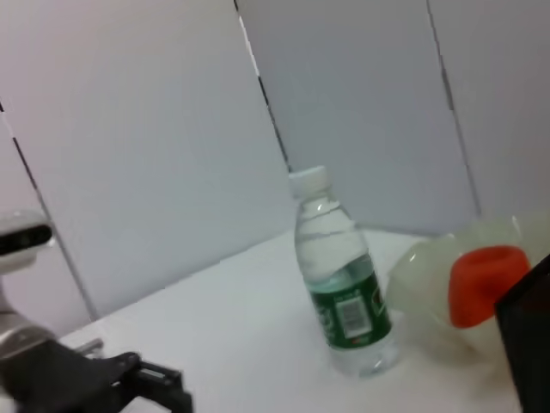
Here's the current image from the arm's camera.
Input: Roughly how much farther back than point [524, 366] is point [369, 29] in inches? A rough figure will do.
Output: 15 inches.
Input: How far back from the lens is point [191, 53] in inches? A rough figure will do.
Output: 34 inches.
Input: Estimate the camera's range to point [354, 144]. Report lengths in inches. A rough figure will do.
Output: 30 inches.
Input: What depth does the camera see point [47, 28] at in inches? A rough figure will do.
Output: 31 inches.
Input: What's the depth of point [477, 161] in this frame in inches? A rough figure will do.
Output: 23 inches.
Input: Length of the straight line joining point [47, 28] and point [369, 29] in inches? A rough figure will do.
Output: 19 inches.
